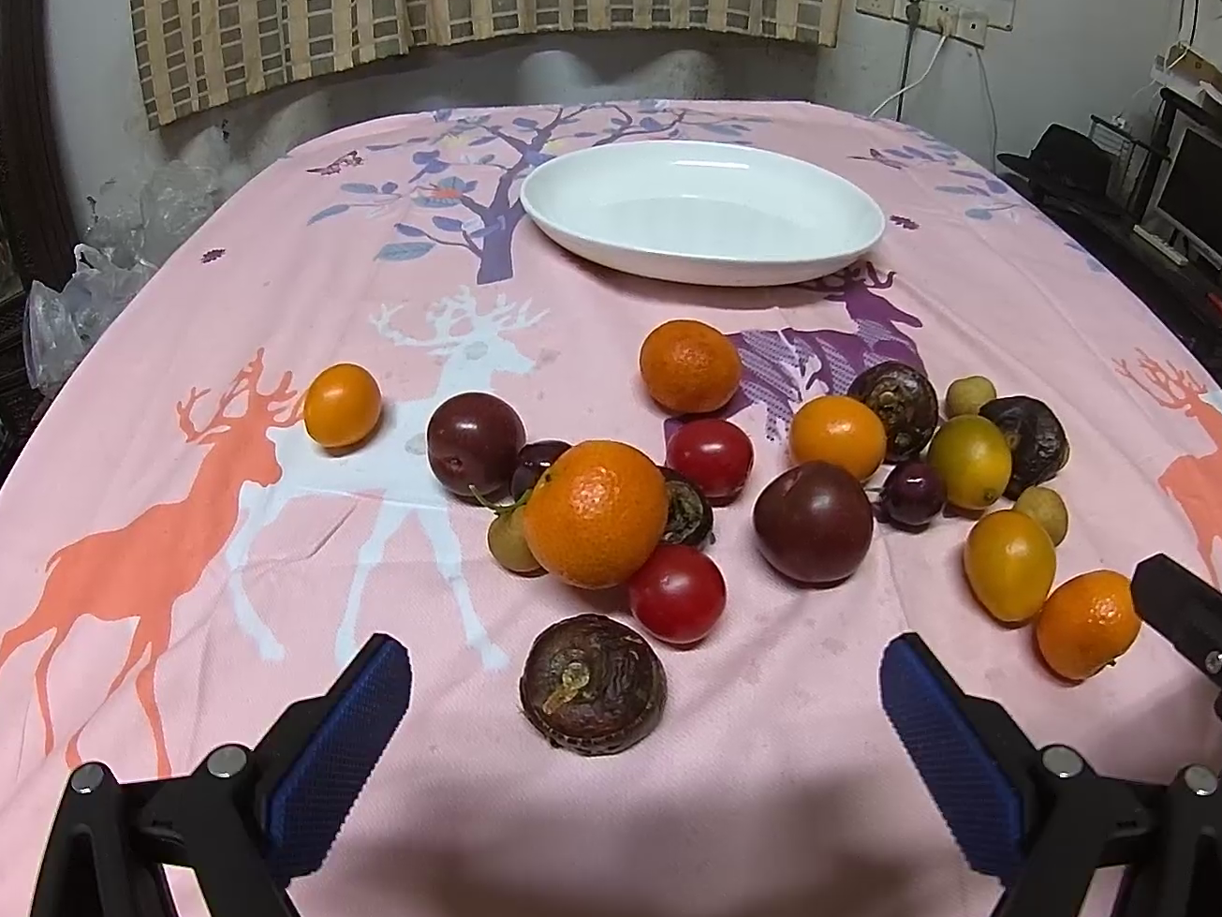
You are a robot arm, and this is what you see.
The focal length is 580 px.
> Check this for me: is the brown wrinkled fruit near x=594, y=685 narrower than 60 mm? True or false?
true
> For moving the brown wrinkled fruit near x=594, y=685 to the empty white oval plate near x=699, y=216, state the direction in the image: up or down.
up
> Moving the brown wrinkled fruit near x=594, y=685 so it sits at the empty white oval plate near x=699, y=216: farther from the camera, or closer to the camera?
farther
